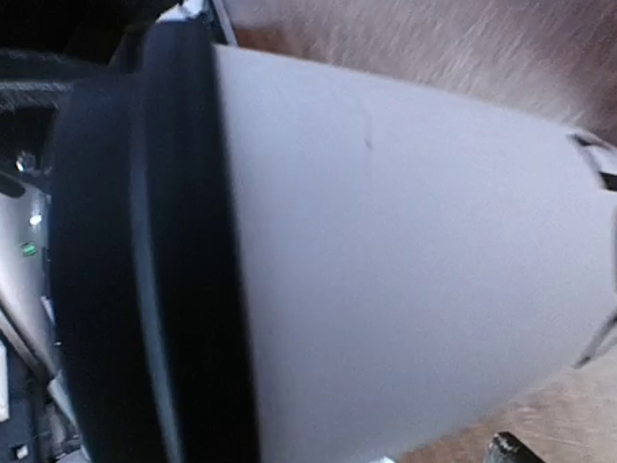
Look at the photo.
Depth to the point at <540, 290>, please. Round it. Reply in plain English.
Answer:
Seen from the camera, the point at <540, 290> lies at a depth of 0.07 meters.
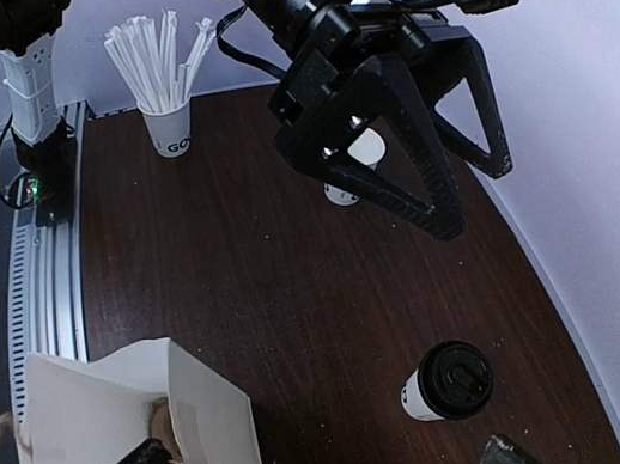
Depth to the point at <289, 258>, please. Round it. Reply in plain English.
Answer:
Seen from the camera, the point at <289, 258> lies at a depth of 0.58 meters.
